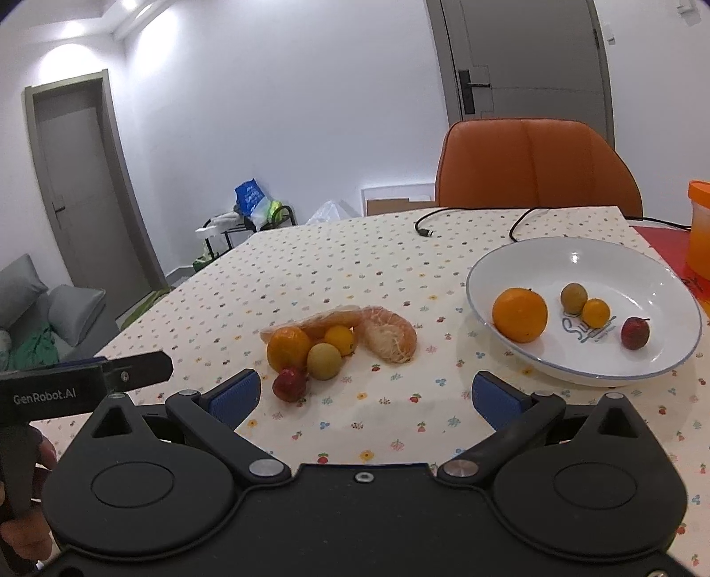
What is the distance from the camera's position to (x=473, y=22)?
1136 mm

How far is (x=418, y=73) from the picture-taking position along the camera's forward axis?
1.376 meters

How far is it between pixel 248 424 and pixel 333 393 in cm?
6.6

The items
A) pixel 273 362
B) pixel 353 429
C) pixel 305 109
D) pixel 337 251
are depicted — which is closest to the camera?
pixel 353 429

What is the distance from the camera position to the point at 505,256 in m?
0.292

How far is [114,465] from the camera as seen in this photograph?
0.045 meters

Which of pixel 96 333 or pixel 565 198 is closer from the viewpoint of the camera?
pixel 565 198

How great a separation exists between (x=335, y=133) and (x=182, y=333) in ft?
5.272

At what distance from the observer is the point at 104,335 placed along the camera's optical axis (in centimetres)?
122.2

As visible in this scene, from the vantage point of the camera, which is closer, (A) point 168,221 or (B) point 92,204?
(B) point 92,204

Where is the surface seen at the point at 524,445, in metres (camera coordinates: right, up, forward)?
(0.036, -0.035, 0.063)

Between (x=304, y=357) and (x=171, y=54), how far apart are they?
8.474ft

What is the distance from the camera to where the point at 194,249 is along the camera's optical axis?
95.08 inches

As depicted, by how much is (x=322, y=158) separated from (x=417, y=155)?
536 mm

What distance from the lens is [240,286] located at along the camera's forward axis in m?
0.425

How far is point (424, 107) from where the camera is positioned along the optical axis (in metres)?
1.464

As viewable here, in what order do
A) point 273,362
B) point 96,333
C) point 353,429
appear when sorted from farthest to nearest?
point 96,333 → point 273,362 → point 353,429

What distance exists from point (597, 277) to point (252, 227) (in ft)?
6.529

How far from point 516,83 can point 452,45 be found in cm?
35.7

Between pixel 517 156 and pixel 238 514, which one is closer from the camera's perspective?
pixel 238 514

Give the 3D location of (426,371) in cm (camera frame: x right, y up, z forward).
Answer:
(4.4, -5.6, 22.9)

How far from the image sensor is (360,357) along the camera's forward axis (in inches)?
10.20

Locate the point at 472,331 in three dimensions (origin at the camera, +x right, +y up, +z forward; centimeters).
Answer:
(8.7, -3.1, 25.8)
